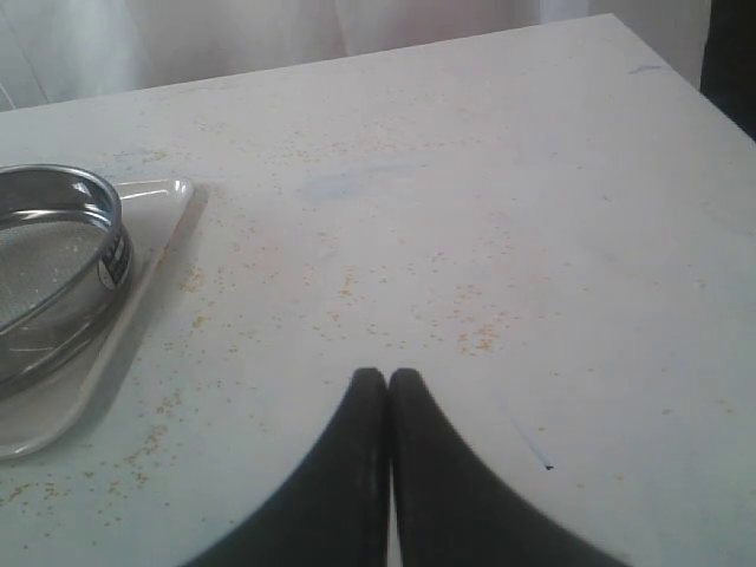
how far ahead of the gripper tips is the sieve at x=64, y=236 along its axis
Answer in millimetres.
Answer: Around 327 millimetres.
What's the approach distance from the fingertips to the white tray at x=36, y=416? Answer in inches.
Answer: Around 6.8 inches.
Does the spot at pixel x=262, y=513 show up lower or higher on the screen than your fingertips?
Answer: Lower.
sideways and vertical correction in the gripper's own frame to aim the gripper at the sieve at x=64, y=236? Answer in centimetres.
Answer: 23.5 centimetres to the left, 6.6 centimetres down.
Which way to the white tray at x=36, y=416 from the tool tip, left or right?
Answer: Left.
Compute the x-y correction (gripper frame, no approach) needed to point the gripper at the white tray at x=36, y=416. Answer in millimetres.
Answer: 187 millimetres to the left, 120 millimetres down.
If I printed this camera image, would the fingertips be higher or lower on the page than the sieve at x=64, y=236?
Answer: Lower.
